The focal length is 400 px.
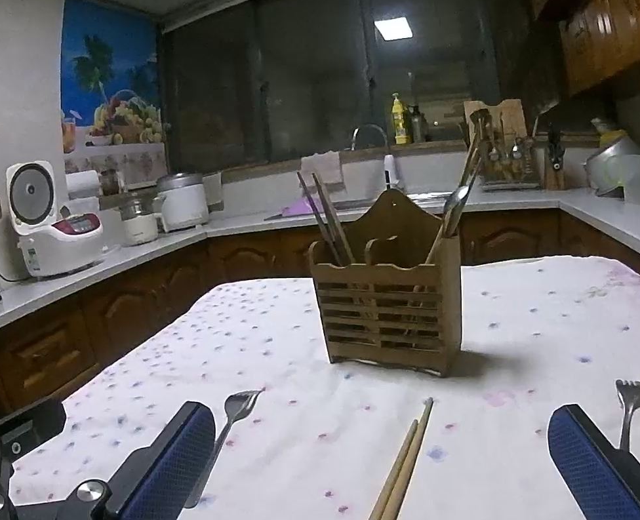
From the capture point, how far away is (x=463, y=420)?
299mm

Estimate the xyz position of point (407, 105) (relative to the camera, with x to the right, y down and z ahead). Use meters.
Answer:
(0.415, -0.779, 1.882)

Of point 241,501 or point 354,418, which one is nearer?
point 241,501

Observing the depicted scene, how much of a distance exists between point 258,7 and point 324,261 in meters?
2.342

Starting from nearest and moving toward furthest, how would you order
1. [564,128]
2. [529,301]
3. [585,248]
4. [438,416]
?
1. [438,416]
2. [529,301]
3. [585,248]
4. [564,128]

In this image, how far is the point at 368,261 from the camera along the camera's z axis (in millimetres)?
393

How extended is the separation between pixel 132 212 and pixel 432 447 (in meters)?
1.681

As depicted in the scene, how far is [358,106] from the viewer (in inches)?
81.16

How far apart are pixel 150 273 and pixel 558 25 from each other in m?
2.206

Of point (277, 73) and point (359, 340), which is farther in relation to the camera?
point (277, 73)

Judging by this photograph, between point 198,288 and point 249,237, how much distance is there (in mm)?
303

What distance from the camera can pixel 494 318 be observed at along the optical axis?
48.5cm

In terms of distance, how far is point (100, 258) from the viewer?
139.2cm

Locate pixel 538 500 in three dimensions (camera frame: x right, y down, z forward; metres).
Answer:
(0.134, 0.152, 0.194)

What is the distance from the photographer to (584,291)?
1.654ft

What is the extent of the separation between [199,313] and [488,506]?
0.596 metres

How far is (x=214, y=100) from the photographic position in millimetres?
2341

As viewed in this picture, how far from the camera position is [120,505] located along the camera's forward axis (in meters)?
0.064

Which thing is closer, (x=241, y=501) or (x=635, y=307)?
(x=241, y=501)

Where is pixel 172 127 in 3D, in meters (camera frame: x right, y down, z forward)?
(-0.989, -0.870, 2.439)

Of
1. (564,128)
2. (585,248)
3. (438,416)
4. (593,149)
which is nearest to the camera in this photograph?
(438,416)

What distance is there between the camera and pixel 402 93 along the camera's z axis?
196.8 cm

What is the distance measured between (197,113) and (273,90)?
1.757ft
